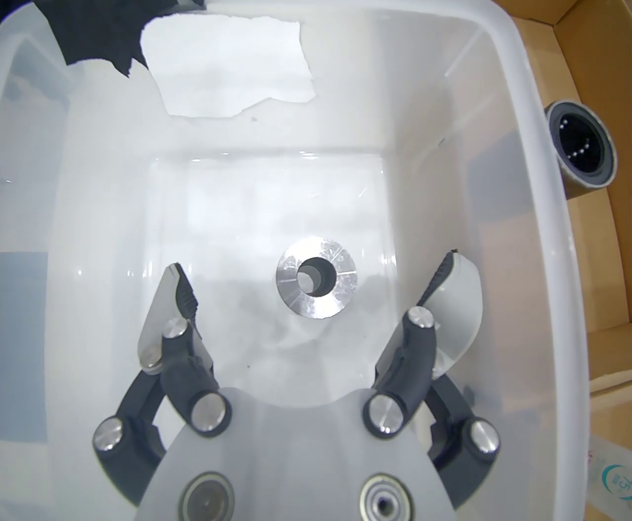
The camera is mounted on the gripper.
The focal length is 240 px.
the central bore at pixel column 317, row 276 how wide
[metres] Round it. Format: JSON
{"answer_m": 0.02}

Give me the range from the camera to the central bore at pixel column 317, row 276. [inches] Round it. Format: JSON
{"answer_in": 5}

